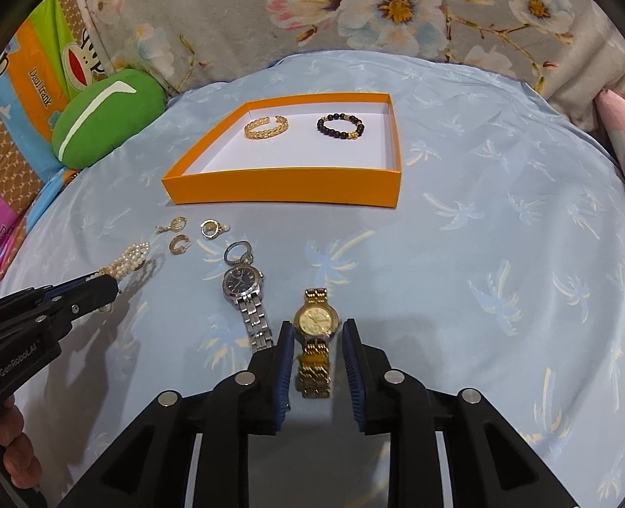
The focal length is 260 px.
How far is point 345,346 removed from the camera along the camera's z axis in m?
0.11

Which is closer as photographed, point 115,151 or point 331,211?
point 331,211

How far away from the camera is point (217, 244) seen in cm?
18.2

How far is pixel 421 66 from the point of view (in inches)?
14.02

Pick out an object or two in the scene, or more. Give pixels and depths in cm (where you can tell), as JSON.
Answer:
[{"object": "gold watch", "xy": [316, 319], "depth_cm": 12.6}, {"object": "silver ring", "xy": [237, 250]}, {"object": "silver watch", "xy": [242, 283], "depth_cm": 14.6}]

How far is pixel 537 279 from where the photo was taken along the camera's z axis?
124 millimetres

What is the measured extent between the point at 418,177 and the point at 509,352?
159mm

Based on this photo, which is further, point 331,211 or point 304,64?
point 304,64

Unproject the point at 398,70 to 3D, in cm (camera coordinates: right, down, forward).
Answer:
(15.2, -33.5, 35.8)

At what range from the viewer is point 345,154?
23.9 cm

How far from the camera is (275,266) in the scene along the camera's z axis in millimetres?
160

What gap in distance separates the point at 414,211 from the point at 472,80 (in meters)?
0.40

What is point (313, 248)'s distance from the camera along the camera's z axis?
0.17 m

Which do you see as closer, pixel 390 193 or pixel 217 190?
pixel 390 193

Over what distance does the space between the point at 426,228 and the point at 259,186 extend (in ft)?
0.42

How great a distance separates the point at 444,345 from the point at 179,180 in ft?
0.77

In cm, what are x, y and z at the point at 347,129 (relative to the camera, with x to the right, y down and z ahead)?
(4.1, -14.9, 27.8)

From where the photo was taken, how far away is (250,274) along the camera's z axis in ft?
0.49
